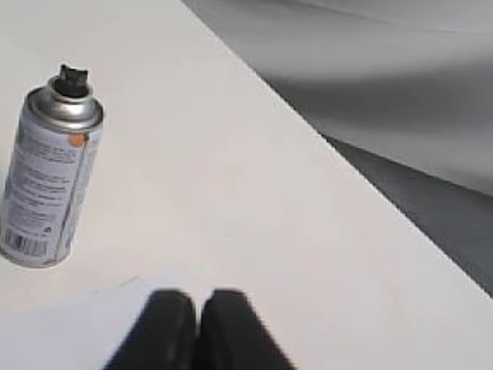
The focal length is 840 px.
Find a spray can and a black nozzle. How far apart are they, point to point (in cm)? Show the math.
Spray can: at (59, 131), depth ≈ 57.0 cm
Black nozzle: at (71, 81), depth ≈ 57.8 cm
Gap across the image ≈ 3.5 cm
Depth gap = 57.8 - 57.0 = 0.8 cm
Straight-line distance = √(gap across the image² + depth gap²) = √(3.5² + 0.8²) = 3.6 cm
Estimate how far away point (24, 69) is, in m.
0.86
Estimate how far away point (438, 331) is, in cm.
71.4
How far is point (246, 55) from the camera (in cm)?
133.9
